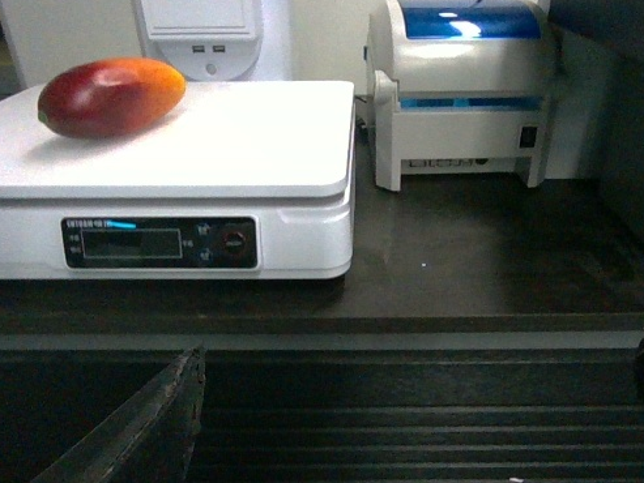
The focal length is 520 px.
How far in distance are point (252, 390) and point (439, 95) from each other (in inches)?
12.09

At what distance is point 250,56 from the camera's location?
0.64m

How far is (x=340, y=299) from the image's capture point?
1.251 feet

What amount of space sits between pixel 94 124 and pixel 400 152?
0.877 feet

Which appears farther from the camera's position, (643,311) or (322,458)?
(322,458)

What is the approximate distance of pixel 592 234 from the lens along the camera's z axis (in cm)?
44.6

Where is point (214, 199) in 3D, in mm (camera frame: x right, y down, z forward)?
(-70, -28, 355)

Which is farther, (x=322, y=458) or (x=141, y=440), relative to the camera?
(x=322, y=458)

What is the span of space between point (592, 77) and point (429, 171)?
0.589ft

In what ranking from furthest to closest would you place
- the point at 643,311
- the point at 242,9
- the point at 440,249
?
the point at 242,9 > the point at 440,249 > the point at 643,311

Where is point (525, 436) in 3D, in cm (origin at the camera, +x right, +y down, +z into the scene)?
(16.2, 15.6, 40.7)

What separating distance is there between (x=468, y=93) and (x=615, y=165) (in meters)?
0.15

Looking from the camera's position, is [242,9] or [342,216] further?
[242,9]

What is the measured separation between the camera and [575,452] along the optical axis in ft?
1.35

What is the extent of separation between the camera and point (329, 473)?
43.1 cm

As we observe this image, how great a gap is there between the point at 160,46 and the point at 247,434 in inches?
18.06

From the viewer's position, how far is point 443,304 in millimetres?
372

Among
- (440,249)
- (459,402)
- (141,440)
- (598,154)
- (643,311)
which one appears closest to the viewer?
(141,440)

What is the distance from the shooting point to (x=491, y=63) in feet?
1.54

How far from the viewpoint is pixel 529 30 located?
47.0 centimetres

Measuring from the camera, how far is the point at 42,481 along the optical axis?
0.07 metres

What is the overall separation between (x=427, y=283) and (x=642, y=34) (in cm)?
21.4

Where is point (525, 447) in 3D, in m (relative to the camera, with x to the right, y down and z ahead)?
(0.164, 0.166, 0.412)
